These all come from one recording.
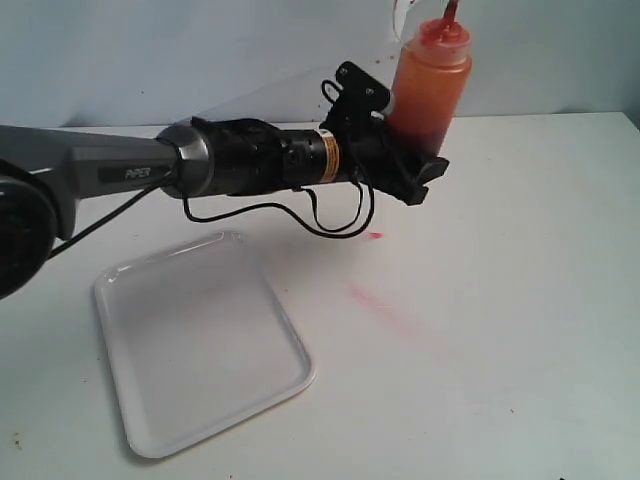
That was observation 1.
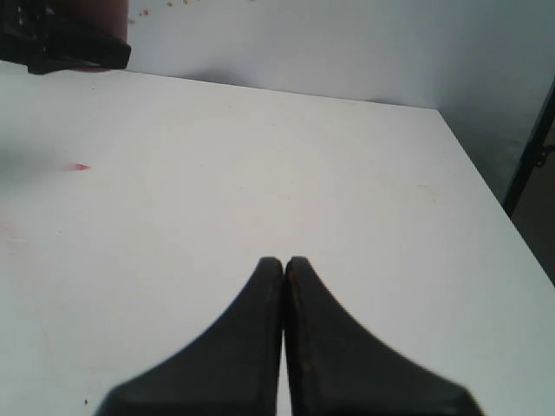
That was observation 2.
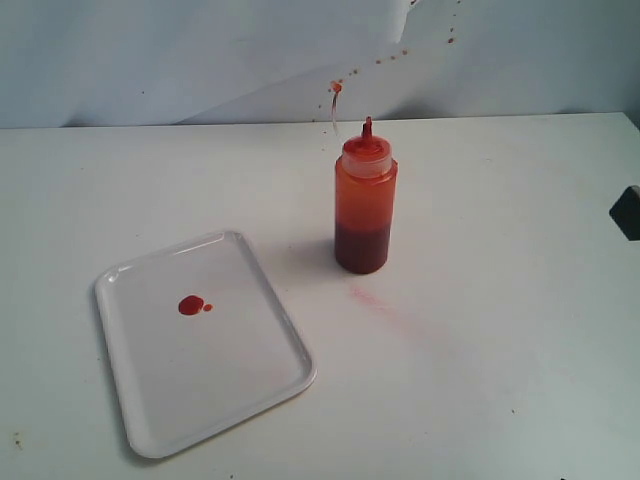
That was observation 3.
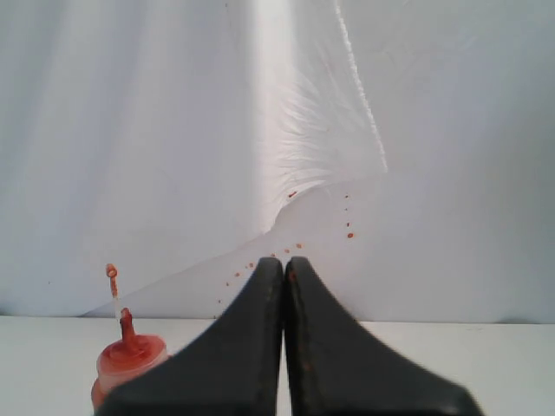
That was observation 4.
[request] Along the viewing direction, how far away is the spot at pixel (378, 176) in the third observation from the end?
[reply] I'd estimate 518 millimetres.
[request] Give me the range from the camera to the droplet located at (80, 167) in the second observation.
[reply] About 462 millimetres from the camera.
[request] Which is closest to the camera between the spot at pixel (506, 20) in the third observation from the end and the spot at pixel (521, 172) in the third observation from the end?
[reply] The spot at pixel (506, 20) in the third observation from the end, it seems.
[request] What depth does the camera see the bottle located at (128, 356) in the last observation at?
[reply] The camera is 335 millimetres from the bottle located at (128, 356) in the last observation.
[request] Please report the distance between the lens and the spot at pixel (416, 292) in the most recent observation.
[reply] Its depth is about 648 millimetres.
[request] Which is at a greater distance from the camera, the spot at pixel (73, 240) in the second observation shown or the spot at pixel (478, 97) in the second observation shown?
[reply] The spot at pixel (478, 97) in the second observation shown is deeper.
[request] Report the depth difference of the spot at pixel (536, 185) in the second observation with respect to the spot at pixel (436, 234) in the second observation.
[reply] Looks like 329 millimetres.
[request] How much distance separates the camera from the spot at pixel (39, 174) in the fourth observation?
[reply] It's about 683 millimetres away.
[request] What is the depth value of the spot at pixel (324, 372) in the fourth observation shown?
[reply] Somewhere near 62 millimetres.
